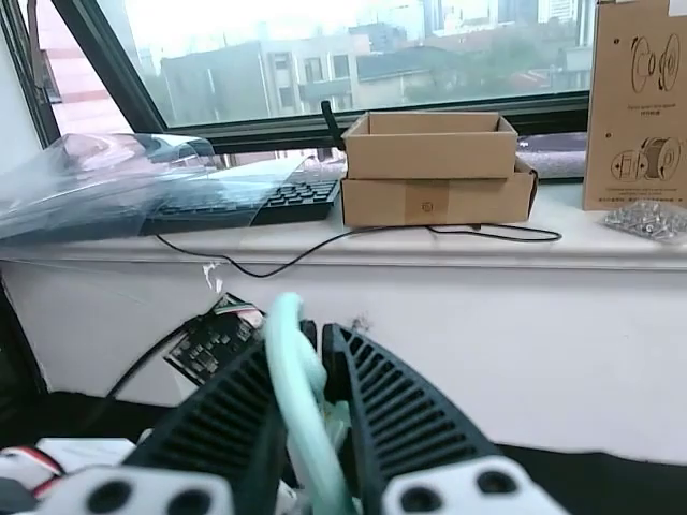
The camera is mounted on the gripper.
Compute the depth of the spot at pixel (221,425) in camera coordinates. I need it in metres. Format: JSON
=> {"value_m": 0.092}
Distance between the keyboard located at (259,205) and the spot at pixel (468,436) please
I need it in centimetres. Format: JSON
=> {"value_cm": 47.3}
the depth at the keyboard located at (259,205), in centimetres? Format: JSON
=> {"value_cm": 54.0}
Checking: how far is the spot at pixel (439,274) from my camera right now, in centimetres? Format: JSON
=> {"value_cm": 49.0}
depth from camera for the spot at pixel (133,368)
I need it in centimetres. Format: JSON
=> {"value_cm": 70.0}
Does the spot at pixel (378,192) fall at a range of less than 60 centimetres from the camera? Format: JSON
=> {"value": true}
